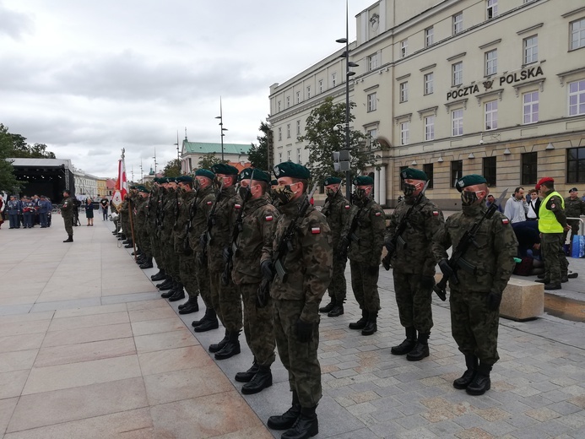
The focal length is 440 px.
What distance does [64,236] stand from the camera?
67.3 ft

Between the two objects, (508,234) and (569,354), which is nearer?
(508,234)

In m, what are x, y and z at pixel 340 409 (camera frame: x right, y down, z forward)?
(0.41, 1.63, 3.78)

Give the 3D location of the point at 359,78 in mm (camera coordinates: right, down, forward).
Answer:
(6290, -13257, 41406)

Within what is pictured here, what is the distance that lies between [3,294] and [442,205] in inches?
1188

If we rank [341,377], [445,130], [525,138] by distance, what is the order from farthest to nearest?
[445,130] > [525,138] > [341,377]

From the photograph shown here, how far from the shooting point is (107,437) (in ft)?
11.2

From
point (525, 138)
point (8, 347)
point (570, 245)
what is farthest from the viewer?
point (525, 138)

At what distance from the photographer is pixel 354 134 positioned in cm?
2848

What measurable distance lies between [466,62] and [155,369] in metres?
31.8

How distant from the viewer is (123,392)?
165 inches

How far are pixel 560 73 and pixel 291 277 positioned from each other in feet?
89.3

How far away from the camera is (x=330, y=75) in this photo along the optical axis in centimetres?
4894

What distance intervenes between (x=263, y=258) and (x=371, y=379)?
1.75 metres

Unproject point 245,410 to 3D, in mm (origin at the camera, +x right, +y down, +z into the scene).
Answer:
(-409, 1654, 3797)

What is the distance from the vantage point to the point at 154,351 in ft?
17.4

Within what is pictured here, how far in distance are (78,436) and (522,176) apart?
29518 mm

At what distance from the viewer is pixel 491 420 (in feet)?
11.6

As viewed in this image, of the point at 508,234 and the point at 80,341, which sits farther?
the point at 80,341

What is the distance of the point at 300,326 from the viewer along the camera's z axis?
3.26m

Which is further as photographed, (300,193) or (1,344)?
(1,344)

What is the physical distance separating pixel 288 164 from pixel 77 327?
14.9 ft

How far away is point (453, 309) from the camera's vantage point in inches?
168
